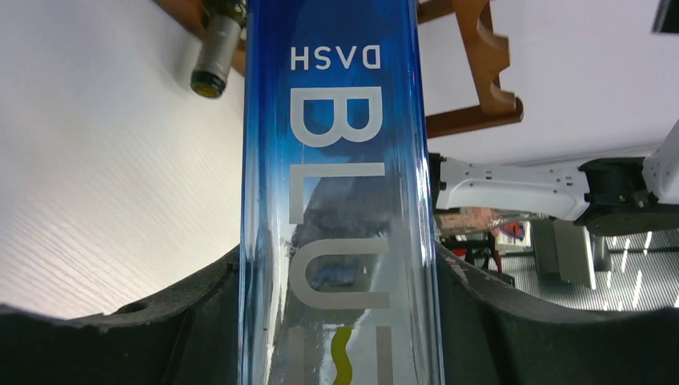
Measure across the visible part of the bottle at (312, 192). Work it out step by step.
Actual size: about 5.7 cm
Endpoints: (243, 192), (429, 192)
Size in pixels = 429 - 243 = 186 px
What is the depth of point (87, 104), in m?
0.237
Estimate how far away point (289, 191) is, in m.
0.104
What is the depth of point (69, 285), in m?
0.216
